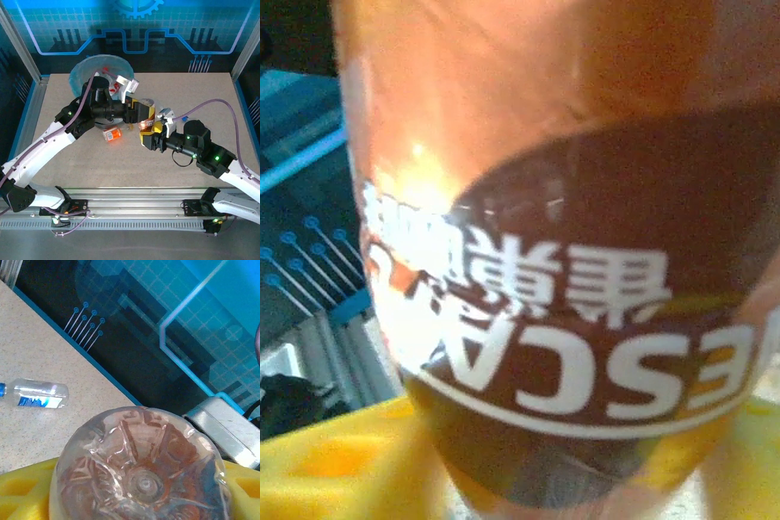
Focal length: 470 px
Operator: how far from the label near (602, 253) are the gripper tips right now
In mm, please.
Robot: It measures 54 millimeters.
